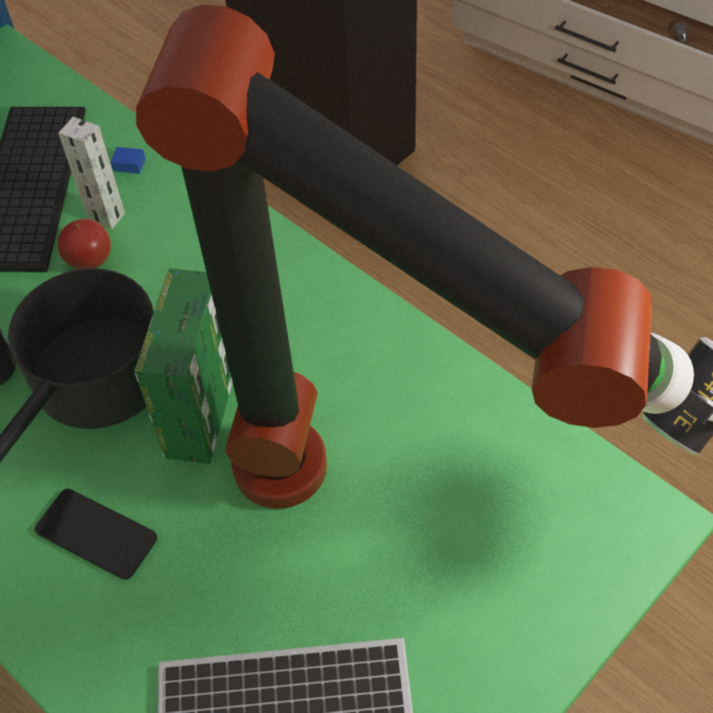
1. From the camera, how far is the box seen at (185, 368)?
1.39 m
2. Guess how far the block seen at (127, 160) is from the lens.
1.87 m
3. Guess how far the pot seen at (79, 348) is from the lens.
1.67 m
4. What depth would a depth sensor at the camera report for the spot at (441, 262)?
0.97 m
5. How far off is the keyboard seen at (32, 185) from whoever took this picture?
1.85 m
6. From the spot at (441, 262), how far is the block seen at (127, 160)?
1.03 m
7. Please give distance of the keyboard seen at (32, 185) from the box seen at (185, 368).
0.63 m
